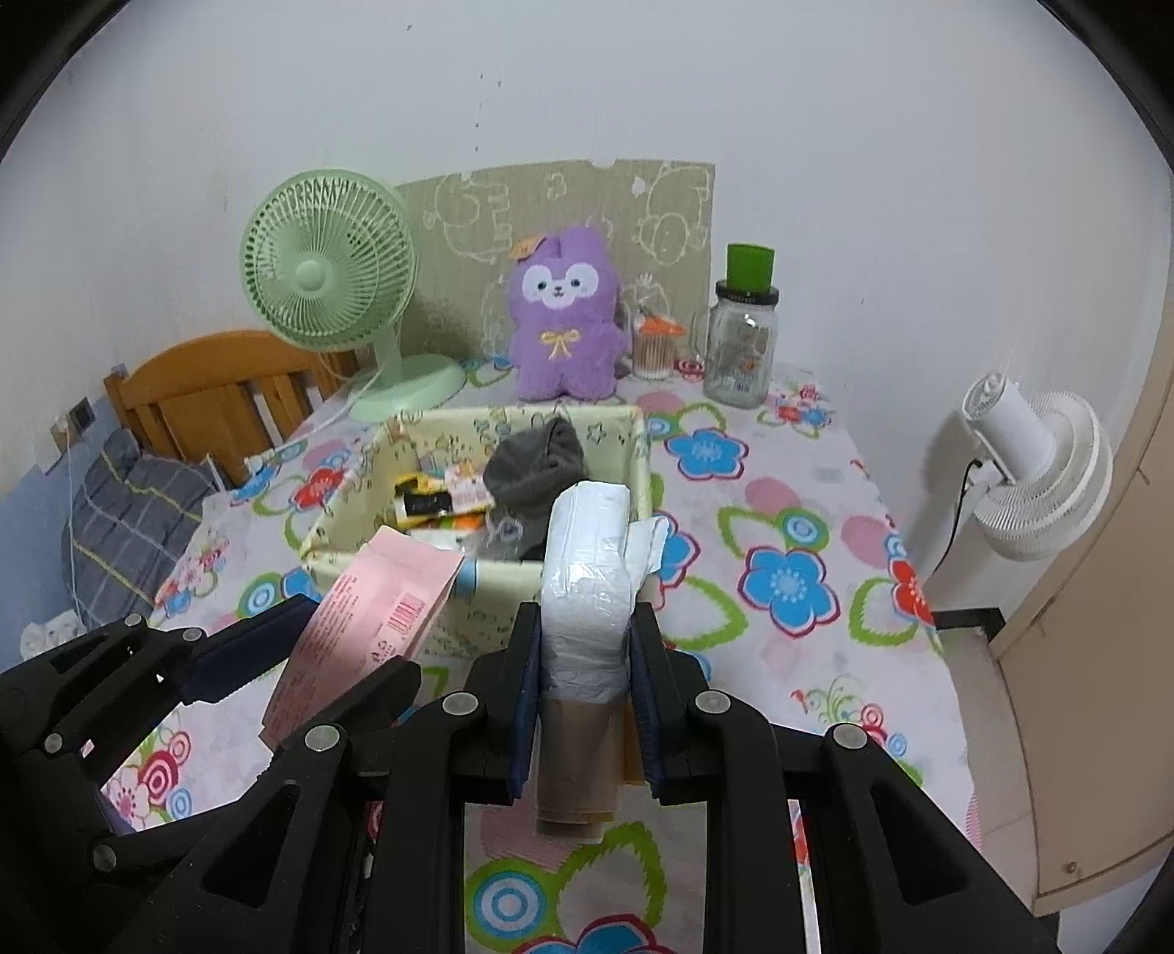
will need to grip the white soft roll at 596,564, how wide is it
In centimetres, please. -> The white soft roll at 596,564 measures 2.4 cm across.
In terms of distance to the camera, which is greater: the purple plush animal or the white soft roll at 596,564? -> Between the purple plush animal and the white soft roll at 596,564, the more distant from the lens is the purple plush animal.
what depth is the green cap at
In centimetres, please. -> The range from the camera to the green cap is 40.3 cm.
